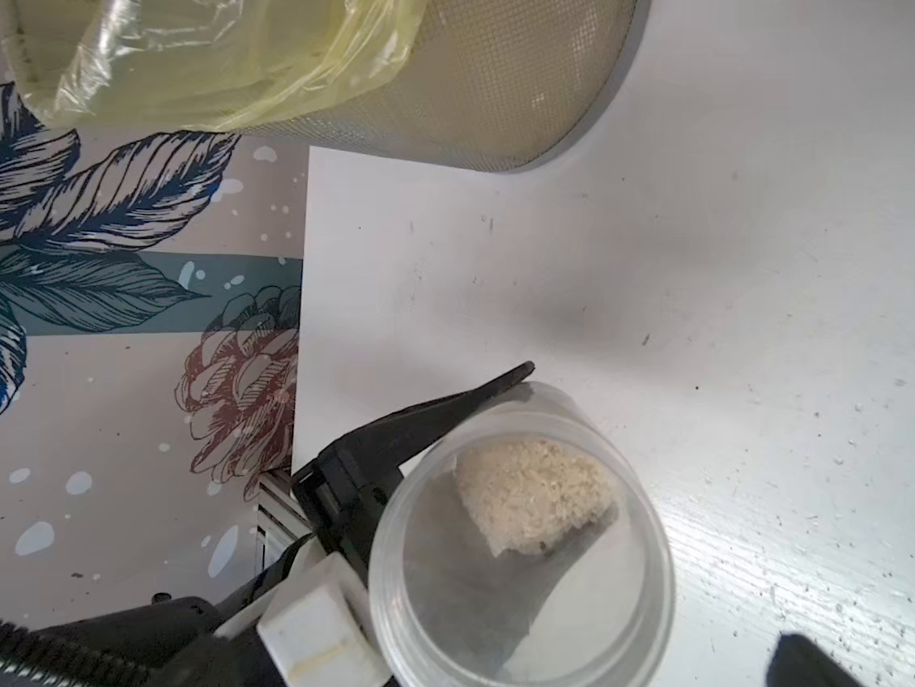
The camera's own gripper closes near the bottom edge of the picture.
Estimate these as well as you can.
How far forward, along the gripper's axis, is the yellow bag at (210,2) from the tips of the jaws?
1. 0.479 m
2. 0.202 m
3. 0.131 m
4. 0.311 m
3.
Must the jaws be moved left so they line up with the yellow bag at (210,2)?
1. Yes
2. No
1.
